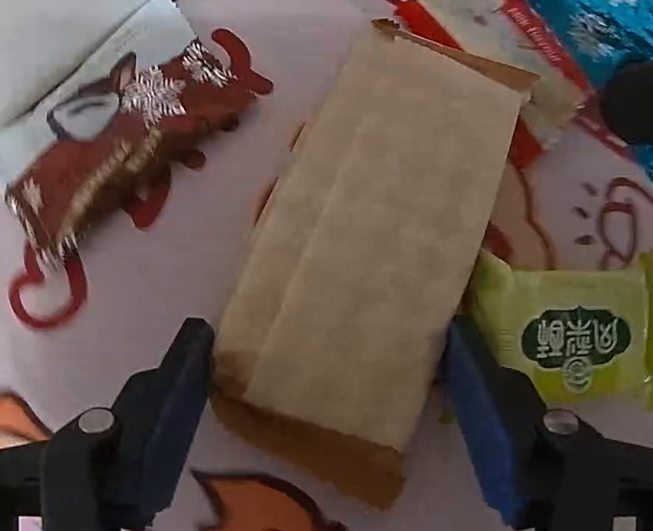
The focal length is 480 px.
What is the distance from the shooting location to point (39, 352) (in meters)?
0.123

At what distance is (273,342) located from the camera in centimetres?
11.0

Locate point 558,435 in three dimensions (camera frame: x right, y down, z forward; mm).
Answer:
(40, 31, 74)

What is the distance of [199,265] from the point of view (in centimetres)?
13.1

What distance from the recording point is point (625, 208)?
14.3cm

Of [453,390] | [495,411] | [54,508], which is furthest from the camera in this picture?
[453,390]

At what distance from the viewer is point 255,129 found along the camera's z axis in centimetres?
14.0

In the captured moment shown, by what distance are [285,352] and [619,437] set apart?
0.112 metres

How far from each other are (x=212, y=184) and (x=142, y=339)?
0.049 meters

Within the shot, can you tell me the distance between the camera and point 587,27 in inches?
3.59

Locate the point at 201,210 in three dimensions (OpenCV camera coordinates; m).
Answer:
(-0.036, -0.015, 0.134)

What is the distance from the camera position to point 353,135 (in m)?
0.118

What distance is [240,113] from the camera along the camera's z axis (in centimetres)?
14.0

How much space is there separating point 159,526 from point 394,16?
0.579 feet

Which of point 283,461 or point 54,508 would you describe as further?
point 283,461

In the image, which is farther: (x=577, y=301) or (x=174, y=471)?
(x=577, y=301)

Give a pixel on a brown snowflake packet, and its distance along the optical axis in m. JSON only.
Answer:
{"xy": [121, 139], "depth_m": 0.122}

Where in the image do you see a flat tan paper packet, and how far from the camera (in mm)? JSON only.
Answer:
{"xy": [371, 225], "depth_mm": 115}

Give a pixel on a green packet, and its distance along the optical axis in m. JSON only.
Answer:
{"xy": [575, 334], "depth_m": 0.118}

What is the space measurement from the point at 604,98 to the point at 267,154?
94 millimetres
